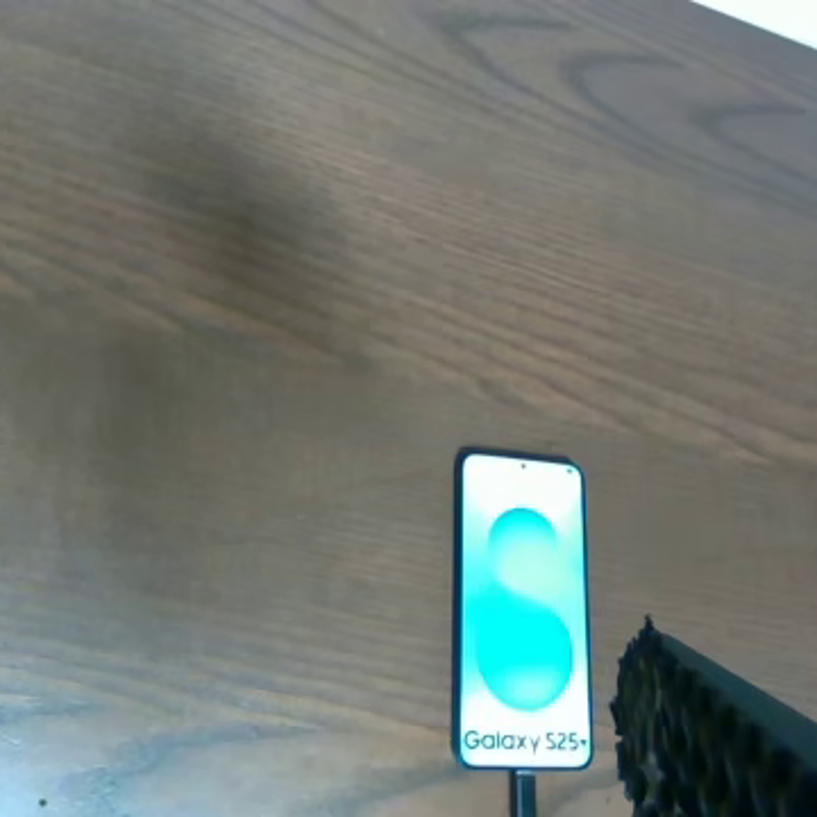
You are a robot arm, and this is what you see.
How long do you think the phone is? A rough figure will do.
16 cm
